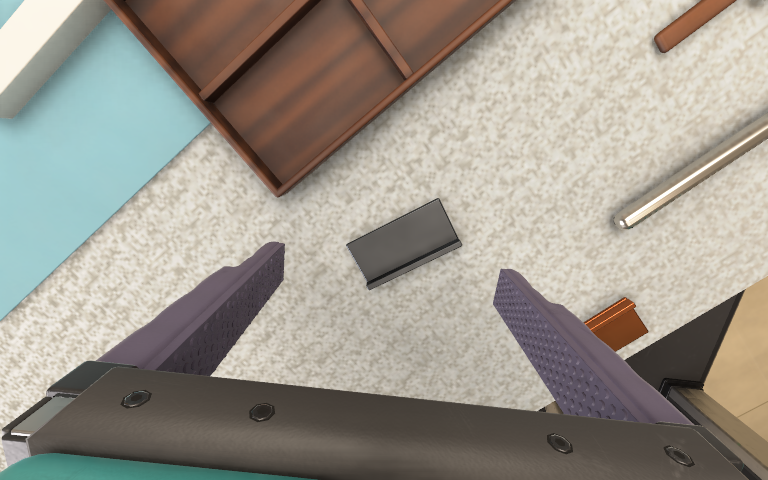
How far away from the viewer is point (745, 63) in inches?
9.04

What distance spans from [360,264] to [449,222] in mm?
76

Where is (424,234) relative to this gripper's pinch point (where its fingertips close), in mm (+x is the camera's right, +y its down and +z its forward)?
(27, -25, 54)

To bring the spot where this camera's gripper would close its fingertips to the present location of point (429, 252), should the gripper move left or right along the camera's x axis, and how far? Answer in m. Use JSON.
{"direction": "right", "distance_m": 0.031}

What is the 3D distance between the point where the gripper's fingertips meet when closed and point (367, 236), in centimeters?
6.2

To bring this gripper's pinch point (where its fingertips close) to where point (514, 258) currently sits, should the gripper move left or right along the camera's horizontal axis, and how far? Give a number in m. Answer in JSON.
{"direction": "right", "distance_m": 0.098}

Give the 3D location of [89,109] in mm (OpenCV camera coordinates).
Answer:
(-206, -91, 239)

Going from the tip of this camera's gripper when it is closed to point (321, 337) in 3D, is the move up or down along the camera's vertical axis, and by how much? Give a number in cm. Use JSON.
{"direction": "down", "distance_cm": 6.2}

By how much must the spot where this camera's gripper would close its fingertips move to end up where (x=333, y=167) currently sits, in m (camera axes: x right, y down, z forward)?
(-0.041, -0.074, 0.044)

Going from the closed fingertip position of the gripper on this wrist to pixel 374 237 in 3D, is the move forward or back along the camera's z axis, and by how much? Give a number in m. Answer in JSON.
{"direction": "forward", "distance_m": 0.055}

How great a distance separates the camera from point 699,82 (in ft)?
0.77

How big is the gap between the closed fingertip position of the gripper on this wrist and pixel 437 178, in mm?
87

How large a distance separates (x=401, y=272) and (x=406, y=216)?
4.3cm

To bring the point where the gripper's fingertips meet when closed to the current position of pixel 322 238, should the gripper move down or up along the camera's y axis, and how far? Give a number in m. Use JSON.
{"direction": "up", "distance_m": 0.022}

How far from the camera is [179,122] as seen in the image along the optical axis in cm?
24.1

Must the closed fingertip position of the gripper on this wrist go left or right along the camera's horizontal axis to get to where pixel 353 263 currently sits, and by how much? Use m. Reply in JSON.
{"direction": "left", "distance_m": 0.028}

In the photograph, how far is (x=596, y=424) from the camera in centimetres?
7.4

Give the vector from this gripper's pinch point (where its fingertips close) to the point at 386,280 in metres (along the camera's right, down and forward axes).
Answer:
(-0.002, 0.010, 0.056)

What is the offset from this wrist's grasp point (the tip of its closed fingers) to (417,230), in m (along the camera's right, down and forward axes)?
(0.021, -0.028, 0.053)

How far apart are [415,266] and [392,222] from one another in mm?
38
